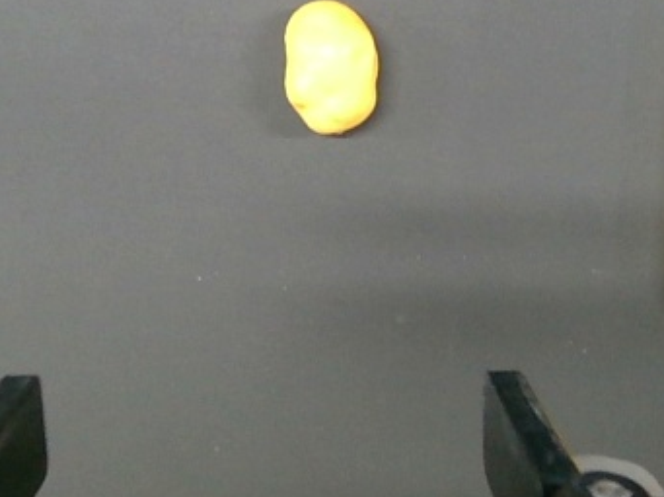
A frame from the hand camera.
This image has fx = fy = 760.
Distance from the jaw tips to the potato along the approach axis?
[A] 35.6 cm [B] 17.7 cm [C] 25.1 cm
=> [A] 35.6 cm
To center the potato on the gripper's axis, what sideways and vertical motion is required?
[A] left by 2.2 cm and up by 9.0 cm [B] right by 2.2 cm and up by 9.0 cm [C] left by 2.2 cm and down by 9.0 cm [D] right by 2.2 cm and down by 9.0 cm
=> [B] right by 2.2 cm and up by 9.0 cm
